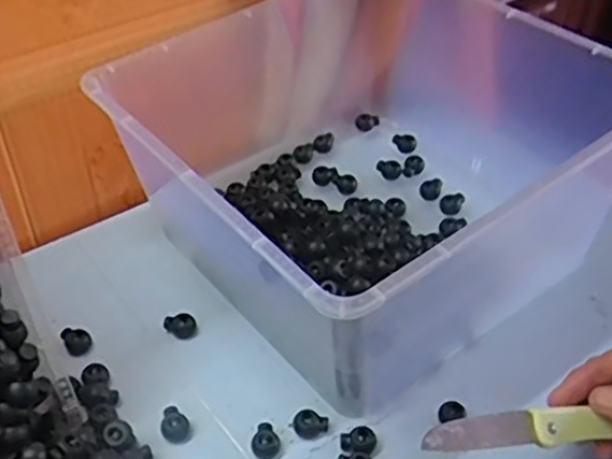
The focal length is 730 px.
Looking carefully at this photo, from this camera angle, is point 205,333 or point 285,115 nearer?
point 205,333

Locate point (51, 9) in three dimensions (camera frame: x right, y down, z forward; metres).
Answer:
(-0.179, -0.155, 0.523)

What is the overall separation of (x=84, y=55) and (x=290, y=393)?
29.7 centimetres

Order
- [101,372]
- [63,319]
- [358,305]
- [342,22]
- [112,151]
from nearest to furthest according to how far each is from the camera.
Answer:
[358,305]
[101,372]
[63,319]
[112,151]
[342,22]

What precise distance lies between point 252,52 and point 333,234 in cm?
18.8

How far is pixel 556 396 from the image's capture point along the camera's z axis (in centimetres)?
42.1

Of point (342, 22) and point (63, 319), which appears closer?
point (63, 319)

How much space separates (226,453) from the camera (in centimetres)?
45.2

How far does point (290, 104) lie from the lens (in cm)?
69.7

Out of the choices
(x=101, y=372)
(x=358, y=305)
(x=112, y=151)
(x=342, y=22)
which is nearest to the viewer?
(x=358, y=305)

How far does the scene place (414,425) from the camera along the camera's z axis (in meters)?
0.468

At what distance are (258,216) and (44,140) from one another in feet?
0.577

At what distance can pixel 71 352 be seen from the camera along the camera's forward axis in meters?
0.509

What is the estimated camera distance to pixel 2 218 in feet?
1.231

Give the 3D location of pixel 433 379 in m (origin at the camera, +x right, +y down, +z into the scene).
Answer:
(0.088, 0.104, 0.503)

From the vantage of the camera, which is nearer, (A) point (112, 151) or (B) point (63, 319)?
(B) point (63, 319)

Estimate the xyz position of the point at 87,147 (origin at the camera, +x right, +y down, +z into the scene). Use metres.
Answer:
(-0.178, -0.066, 0.600)

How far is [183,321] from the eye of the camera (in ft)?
1.732

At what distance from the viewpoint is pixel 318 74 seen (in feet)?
2.277

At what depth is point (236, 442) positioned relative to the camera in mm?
459

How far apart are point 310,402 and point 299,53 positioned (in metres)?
0.330

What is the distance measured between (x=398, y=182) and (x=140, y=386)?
0.956 feet

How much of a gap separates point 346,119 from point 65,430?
41.9 centimetres
